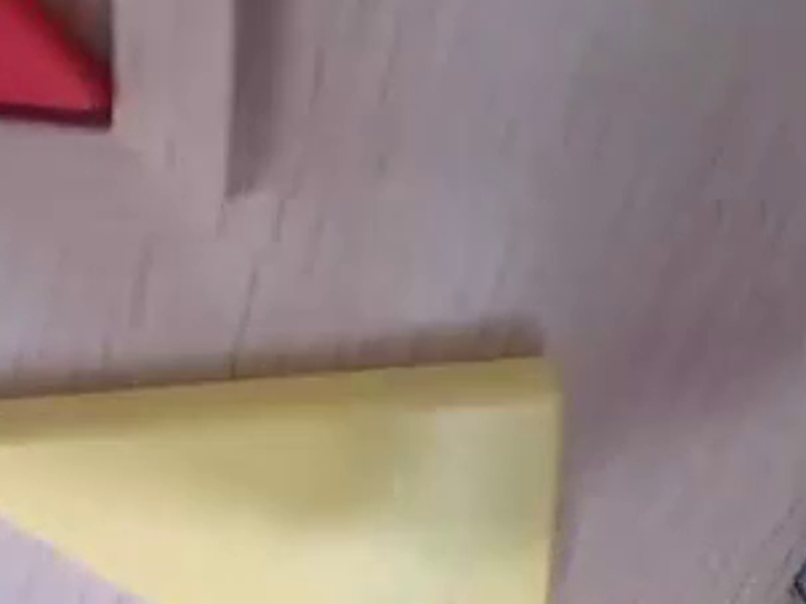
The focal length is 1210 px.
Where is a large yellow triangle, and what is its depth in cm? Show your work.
Position in the image: (309, 485)
Edges: (6, 517), (551, 517)
Size in pixels = 551 − 6 = 545 px
Real size ≈ 6.3 cm
Distance = focal length × real size / size in pixels = 1210 × 6.3 / 545 = 14.0 cm
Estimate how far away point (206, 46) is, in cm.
11.2
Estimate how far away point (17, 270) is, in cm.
12.1
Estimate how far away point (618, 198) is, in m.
0.13
